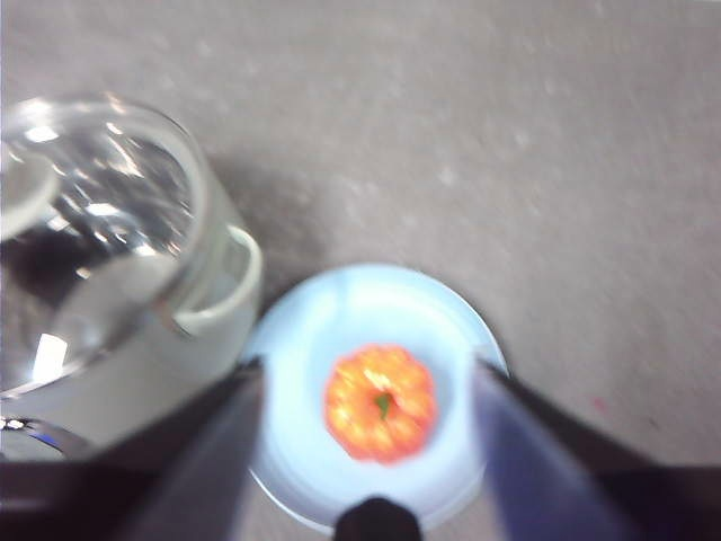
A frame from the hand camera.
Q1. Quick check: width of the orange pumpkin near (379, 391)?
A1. About 2.8 inches.

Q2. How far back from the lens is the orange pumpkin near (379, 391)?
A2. About 13.2 inches.

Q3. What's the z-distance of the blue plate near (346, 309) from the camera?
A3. About 16.8 inches.

